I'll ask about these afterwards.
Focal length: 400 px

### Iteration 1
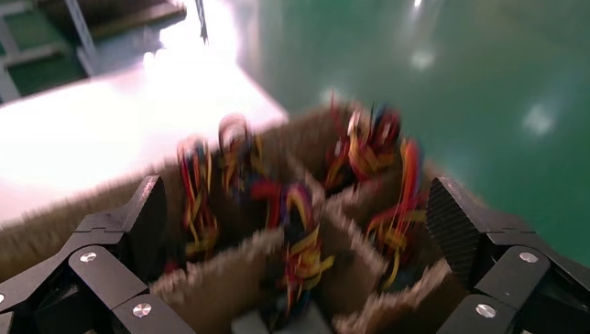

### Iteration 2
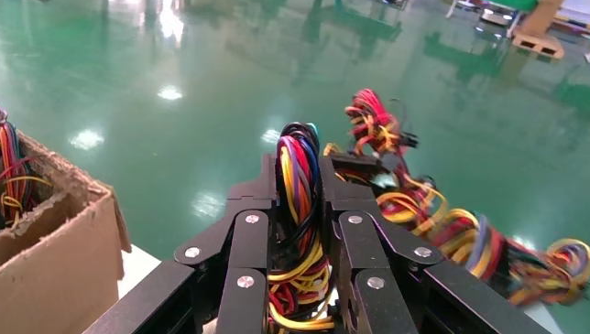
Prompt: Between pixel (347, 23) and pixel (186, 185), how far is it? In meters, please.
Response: 3.22 m

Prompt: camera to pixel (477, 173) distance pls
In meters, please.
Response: 2.70 m

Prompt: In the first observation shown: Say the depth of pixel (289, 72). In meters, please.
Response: 2.21 m

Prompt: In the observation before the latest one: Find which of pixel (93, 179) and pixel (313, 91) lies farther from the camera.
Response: pixel (313, 91)

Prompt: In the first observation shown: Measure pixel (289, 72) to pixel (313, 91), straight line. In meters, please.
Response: 0.22 m

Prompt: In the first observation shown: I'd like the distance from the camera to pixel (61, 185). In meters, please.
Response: 0.70 m

